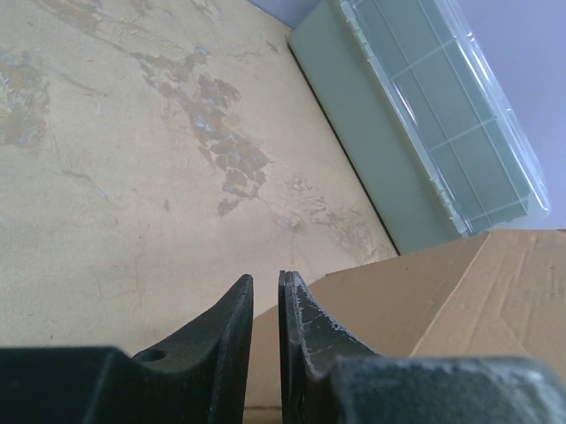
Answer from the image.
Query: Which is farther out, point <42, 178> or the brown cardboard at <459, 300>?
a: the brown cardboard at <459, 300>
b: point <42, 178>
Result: b
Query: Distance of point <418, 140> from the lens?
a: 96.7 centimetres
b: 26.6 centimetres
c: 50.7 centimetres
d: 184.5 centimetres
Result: c
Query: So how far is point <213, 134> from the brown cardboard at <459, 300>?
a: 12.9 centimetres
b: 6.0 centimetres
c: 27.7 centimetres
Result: c
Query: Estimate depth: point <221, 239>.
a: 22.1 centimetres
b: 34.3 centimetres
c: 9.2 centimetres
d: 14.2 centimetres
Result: b
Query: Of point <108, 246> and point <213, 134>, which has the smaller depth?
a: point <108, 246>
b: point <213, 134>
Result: a
